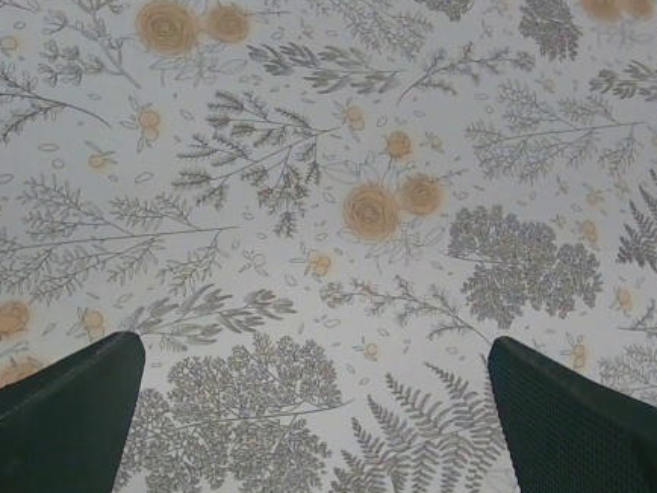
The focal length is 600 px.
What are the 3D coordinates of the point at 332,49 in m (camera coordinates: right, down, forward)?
(0.003, -0.139, 0.427)

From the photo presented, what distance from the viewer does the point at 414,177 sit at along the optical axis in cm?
42.5

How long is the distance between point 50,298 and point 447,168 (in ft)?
0.913

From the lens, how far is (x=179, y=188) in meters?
0.375

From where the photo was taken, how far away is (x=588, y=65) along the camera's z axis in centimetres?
49.1

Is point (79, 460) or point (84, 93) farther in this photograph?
point (84, 93)

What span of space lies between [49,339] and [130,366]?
0.224 metres

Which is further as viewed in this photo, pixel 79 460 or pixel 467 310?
pixel 467 310

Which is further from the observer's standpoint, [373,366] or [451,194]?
[451,194]

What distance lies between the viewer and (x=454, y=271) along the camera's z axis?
419 mm

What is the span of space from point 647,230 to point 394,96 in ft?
0.759

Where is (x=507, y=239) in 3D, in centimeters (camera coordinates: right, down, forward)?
(13.1, -0.5, 43.7)

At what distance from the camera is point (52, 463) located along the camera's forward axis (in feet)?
0.326

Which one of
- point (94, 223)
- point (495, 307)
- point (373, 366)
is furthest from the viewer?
point (495, 307)

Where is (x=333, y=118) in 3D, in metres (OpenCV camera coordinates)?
(0.004, -0.088, 0.416)

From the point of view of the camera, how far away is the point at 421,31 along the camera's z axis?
45.1 centimetres

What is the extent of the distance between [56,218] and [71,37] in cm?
11.8

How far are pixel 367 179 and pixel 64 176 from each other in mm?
195

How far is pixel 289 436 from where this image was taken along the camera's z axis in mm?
363

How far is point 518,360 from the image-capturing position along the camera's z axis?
127 mm

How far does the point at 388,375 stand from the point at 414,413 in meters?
0.031

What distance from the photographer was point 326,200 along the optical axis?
40.2 cm

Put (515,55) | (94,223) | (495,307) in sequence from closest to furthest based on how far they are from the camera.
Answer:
(94,223)
(495,307)
(515,55)
